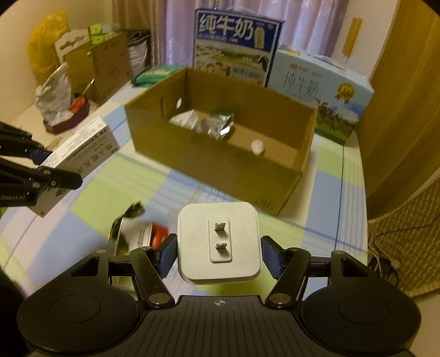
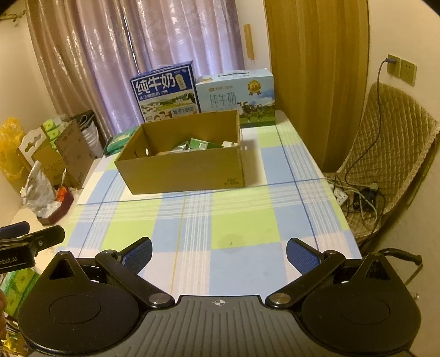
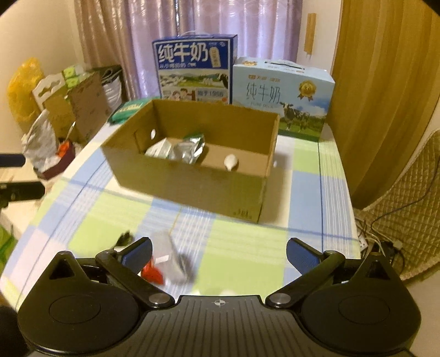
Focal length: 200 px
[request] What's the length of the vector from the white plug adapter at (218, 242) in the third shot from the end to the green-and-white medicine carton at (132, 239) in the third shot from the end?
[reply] 22.2 cm
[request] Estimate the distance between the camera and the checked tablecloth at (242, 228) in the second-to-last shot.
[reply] 45.0 cm
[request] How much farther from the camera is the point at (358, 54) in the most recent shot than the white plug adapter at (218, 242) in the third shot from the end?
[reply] 30.5 cm
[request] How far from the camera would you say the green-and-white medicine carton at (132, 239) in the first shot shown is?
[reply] 29.4 cm
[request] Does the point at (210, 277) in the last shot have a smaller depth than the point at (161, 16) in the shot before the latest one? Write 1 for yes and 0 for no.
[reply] 1
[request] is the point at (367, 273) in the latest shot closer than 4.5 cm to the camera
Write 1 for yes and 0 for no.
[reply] 0
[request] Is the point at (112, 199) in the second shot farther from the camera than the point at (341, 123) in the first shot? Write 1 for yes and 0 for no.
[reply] 1
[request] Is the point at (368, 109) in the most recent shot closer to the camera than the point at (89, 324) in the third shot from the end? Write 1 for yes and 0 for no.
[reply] 0
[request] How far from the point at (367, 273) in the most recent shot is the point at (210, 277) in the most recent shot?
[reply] 29.5 cm
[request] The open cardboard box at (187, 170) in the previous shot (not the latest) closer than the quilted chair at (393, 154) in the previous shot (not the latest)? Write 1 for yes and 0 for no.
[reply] 1
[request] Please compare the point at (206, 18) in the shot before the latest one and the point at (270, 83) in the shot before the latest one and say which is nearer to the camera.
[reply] The point at (270, 83) in the shot before the latest one
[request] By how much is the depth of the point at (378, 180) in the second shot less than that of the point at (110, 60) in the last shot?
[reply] 64.2 cm
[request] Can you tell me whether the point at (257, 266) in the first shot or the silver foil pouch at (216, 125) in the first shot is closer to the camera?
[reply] The point at (257, 266) in the first shot
